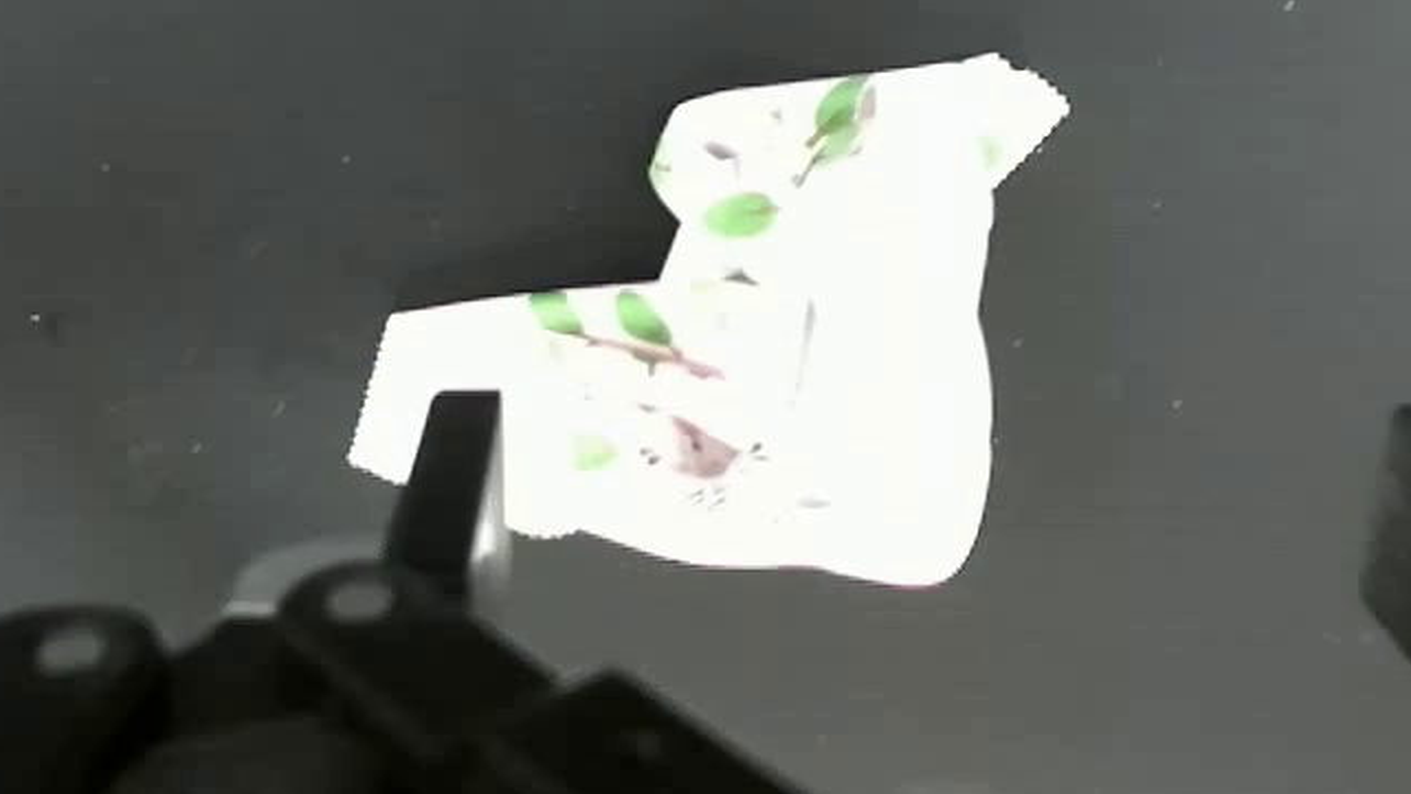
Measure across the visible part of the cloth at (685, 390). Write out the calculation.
Physical size ≈ 12.1 cm
Edges: (651, 556), (749, 89)
Size in the image = √((749 - 651)² + (556 - 89)²) = 477 px
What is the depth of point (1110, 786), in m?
0.517
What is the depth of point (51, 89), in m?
0.428
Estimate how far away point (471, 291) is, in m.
0.449
